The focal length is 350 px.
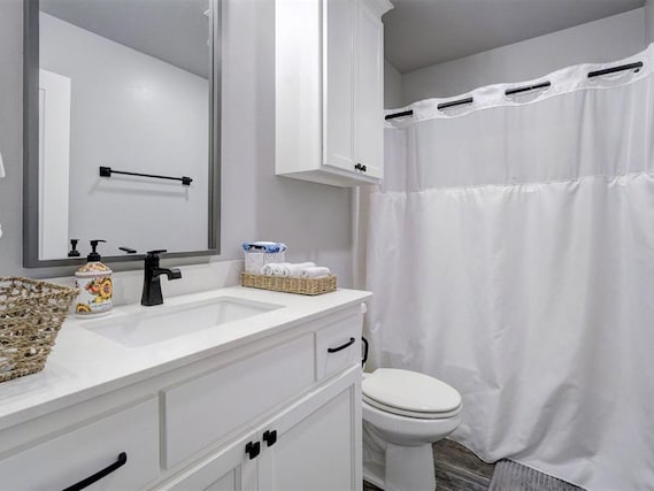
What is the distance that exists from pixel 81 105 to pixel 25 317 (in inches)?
29.3

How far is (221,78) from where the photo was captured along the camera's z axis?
4.35 feet

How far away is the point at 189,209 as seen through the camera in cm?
127

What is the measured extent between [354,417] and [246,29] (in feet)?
5.11

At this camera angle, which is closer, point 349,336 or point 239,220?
point 349,336

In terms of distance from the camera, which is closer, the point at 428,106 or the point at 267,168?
the point at 267,168

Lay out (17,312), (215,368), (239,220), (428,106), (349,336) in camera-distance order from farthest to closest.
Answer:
(428,106) → (239,220) → (349,336) → (215,368) → (17,312)

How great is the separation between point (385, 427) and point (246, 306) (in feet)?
2.66

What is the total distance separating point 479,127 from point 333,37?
0.95 metres

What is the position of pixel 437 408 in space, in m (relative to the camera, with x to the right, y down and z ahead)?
(0.45, 0.66, 1.42)

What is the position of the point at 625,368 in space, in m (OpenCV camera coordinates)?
(1.35, 0.55, 1.58)

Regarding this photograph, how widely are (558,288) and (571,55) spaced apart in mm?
1485

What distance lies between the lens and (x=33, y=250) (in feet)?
2.93

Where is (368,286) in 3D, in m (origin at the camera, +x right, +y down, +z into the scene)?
(0.26, 0.26, 2.19)

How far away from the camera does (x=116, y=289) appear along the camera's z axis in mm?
1046

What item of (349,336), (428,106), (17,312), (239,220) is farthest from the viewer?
(428,106)

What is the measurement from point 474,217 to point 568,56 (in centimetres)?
124

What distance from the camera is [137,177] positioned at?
44.6 inches

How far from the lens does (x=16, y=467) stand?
462 millimetres

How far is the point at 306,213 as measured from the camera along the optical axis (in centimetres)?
179

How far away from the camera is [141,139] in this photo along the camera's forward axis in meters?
1.14

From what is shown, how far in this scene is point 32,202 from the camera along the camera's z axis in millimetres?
895

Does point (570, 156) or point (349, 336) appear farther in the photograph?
point (570, 156)
